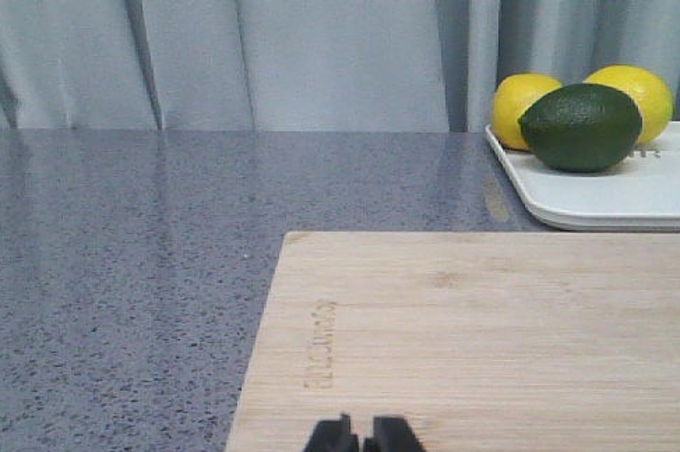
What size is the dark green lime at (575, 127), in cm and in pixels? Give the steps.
True size ≈ 8.4 cm
Endpoints: (521, 127), (641, 127)
Apparent size = 641 - 521 = 120 px
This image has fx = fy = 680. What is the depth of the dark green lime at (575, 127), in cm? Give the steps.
Distance = focal length · true size / apparent size = 680 · 8.4 / 120 = 47.6 cm
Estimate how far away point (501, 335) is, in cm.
27.3
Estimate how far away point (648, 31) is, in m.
0.65
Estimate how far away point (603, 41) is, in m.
0.69
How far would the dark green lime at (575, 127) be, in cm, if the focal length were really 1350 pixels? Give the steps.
Distance = focal length · true size / apparent size = 1350 · 8.4 / 120 = 94.5 cm
